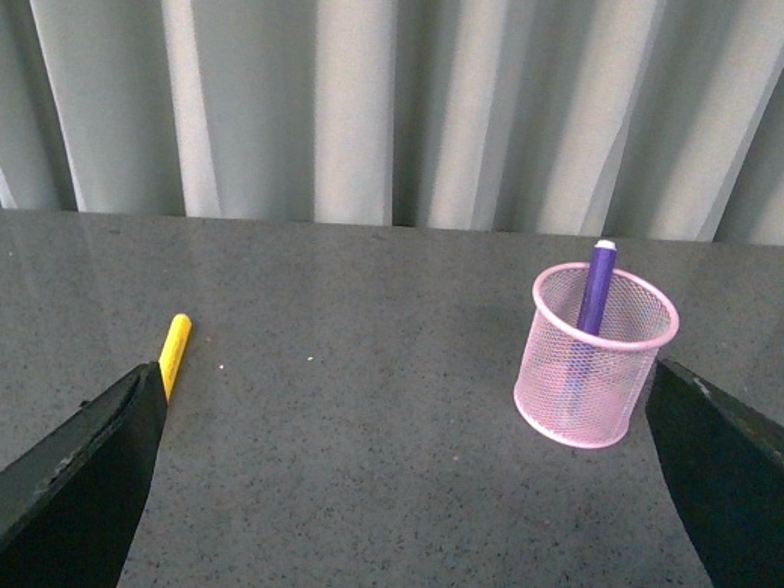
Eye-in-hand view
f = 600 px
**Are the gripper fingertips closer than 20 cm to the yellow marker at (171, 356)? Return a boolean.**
False

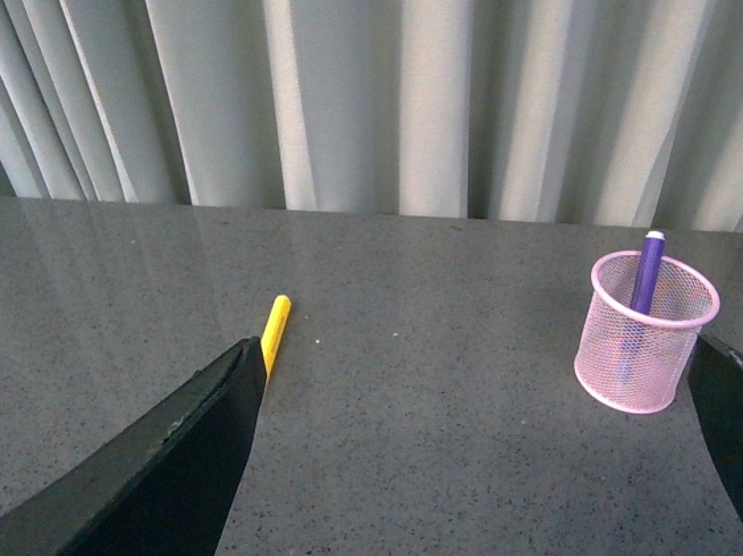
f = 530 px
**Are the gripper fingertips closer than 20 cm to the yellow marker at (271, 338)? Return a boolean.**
False

